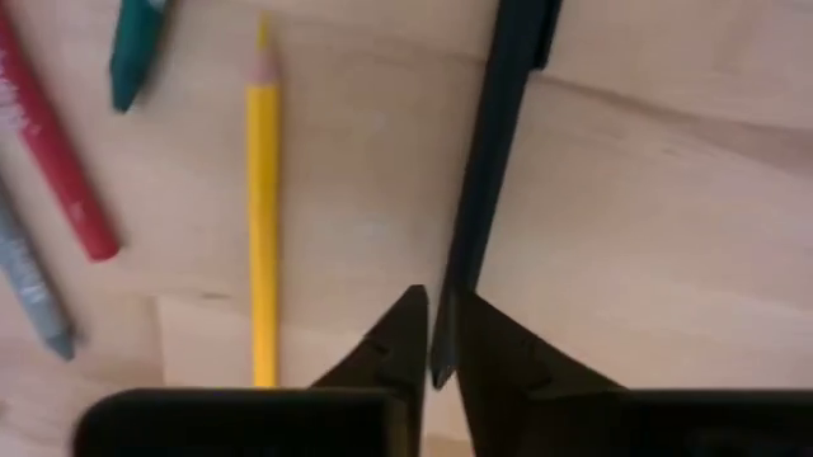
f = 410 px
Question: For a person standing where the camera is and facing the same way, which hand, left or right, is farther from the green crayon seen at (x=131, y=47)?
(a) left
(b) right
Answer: (b)

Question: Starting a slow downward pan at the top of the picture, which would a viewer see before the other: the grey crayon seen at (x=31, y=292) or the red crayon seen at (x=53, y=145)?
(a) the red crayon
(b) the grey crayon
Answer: (a)

